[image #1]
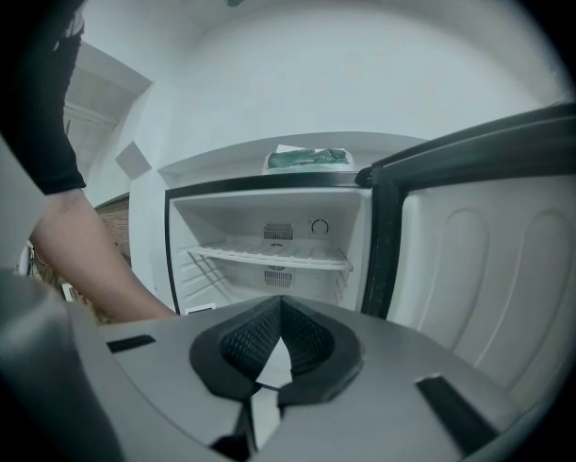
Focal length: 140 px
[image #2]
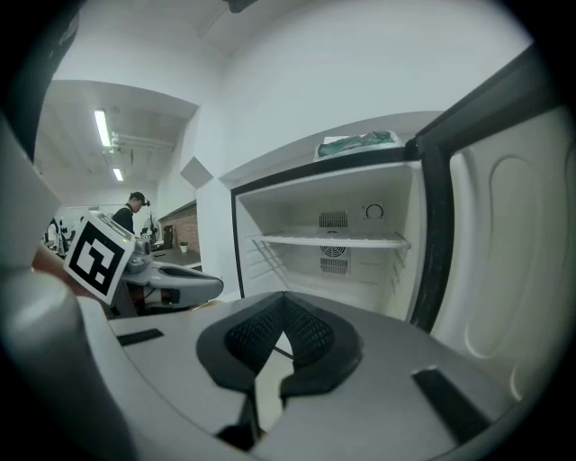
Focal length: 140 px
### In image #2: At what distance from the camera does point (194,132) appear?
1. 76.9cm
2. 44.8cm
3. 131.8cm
1

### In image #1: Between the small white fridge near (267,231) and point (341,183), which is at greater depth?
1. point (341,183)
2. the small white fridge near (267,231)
2

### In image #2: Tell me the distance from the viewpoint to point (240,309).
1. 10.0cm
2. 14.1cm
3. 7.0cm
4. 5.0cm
3

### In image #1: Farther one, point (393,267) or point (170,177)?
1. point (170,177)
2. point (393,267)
1

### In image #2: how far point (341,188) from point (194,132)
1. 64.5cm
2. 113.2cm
2

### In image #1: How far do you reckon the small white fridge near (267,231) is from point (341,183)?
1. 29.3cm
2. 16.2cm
1

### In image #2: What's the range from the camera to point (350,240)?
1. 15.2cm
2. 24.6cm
2

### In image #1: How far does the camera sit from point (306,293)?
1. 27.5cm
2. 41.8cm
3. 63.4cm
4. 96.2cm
2

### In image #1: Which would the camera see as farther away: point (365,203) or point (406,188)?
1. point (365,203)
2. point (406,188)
1

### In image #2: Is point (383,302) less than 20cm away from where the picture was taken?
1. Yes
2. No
2

